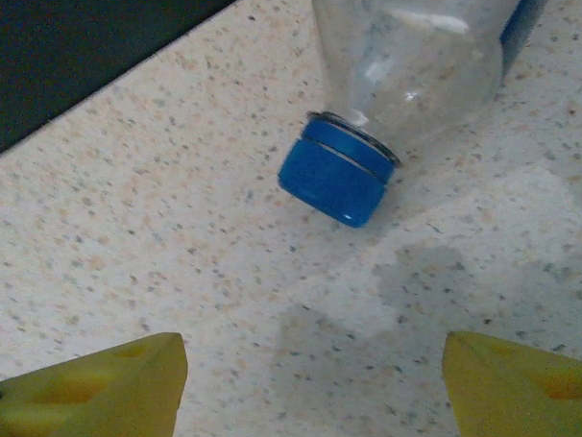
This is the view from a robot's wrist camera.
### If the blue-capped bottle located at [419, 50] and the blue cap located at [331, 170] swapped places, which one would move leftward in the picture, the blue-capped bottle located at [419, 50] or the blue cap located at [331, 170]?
The blue-capped bottle

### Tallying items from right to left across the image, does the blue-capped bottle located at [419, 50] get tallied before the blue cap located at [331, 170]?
Yes

